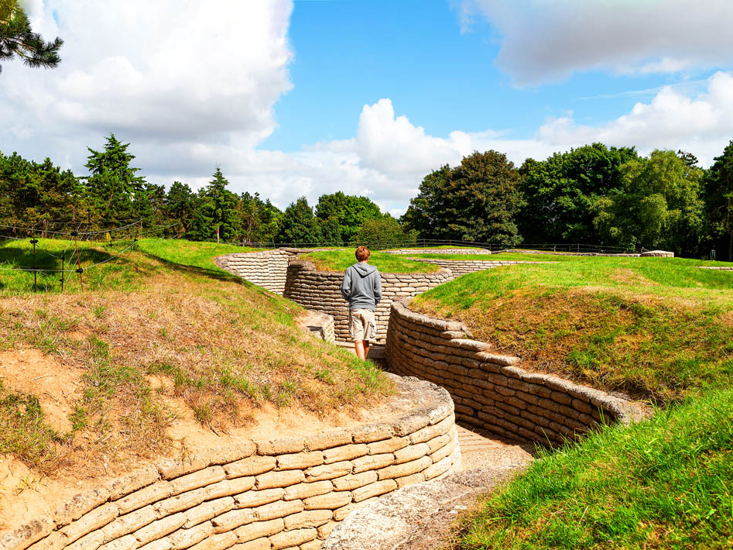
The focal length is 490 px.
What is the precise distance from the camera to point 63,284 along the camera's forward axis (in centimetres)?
955

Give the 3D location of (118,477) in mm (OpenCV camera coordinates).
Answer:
(-1802, 1473, 3585)

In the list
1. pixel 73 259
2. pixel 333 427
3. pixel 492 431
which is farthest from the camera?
pixel 73 259

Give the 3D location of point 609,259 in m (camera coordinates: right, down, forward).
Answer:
(10.51, -0.69, 21.09)

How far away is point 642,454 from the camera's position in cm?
291

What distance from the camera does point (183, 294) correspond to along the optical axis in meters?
6.94

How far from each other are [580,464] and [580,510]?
71 centimetres

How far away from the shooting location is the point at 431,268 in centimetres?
1809

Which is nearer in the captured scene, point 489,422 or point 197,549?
point 197,549

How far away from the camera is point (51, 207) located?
38.2 meters

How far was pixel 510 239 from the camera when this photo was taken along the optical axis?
43294 mm

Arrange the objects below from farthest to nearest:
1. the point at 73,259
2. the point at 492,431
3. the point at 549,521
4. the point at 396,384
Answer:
the point at 73,259
the point at 492,431
the point at 396,384
the point at 549,521

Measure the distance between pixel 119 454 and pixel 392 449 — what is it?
2464 millimetres

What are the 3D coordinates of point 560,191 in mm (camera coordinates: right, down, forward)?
(18242, -7811, 45839)

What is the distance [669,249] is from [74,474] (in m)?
46.3

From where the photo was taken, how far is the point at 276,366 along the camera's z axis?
5.54 meters

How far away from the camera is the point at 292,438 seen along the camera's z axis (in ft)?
14.4

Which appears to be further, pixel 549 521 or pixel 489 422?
pixel 489 422

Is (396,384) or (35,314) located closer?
(35,314)

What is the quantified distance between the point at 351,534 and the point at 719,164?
45.5 meters

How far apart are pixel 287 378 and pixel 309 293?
1159 centimetres

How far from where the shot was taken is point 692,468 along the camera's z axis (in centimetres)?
256

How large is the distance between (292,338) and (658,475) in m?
4.85
